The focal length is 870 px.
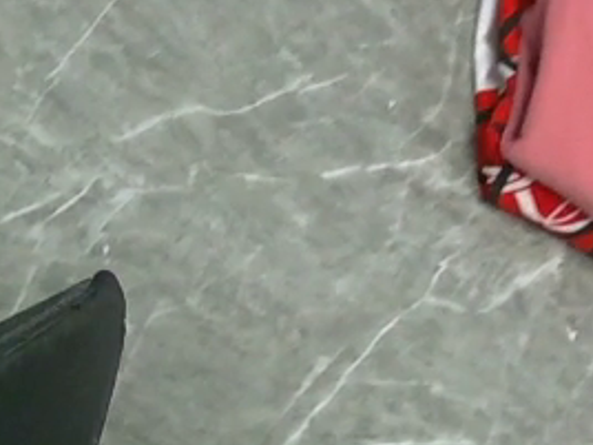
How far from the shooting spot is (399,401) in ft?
1.36

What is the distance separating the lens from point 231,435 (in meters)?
0.36

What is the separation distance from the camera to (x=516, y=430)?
45.7 cm

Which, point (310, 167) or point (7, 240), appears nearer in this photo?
point (7, 240)

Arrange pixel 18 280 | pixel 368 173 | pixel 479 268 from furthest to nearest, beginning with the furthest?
pixel 479 268, pixel 368 173, pixel 18 280

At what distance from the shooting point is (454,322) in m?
0.45

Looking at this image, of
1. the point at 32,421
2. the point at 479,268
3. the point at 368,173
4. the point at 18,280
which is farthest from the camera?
the point at 479,268

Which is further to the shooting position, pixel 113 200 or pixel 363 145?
pixel 363 145

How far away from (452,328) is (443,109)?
121mm

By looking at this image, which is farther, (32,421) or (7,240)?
(7,240)

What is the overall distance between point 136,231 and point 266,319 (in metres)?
0.07

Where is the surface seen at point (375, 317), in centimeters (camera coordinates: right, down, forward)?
(3.8, 4.5, 41.4)

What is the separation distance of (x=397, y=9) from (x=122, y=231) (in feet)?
0.69

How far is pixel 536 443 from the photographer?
465mm

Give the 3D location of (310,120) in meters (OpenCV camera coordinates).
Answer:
(0.008, -0.049, 0.415)

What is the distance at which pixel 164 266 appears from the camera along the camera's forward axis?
0.35 m

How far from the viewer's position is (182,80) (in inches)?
14.85

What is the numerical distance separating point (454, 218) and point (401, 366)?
90 mm

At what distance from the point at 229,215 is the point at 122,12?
0.312 feet

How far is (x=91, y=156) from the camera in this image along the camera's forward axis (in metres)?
0.35

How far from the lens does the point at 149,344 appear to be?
34.4 cm

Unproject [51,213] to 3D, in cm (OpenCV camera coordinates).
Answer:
(-8.9, -0.3, 33.2)

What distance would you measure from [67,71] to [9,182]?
0.05 metres
